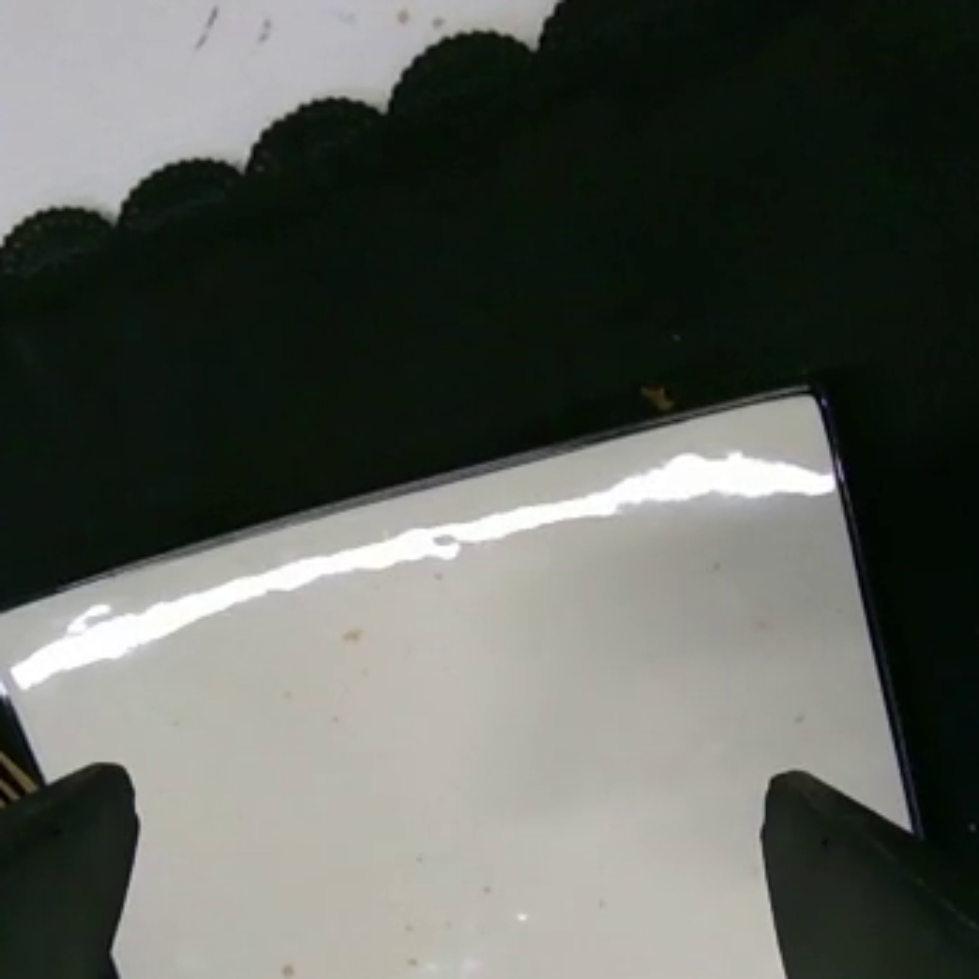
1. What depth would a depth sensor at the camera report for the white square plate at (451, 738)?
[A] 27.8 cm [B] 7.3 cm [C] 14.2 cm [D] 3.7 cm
A
